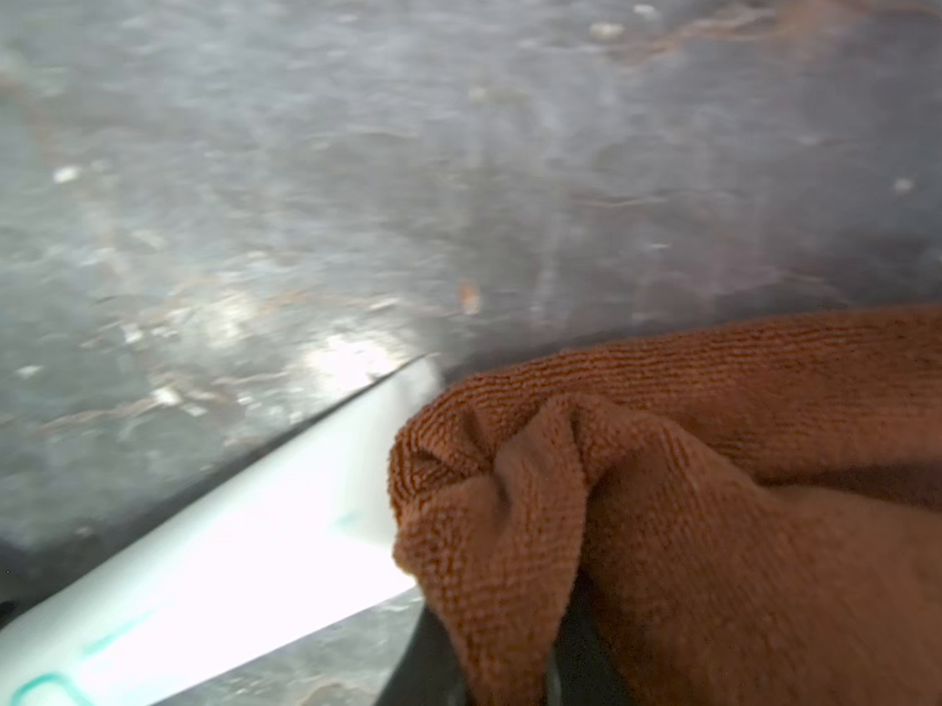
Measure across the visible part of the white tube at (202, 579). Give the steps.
Physical size ≈ 4.2 cm
Edge pixels: (165, 523), (253, 658)
Apparent size = √((253 - 165)² + (658 - 523)²) = 161 px
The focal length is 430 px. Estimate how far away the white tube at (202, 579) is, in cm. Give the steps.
Depth = focal length · physical size / apparent size = 430 · 4.2 / 161 = 11.2 cm
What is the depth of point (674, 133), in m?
0.083
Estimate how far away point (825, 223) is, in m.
0.086
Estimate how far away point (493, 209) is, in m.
0.088
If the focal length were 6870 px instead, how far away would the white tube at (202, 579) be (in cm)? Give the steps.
Depth = focal length · physical size / apparent size = 6870 · 4.2 / 161 = 179.2 cm
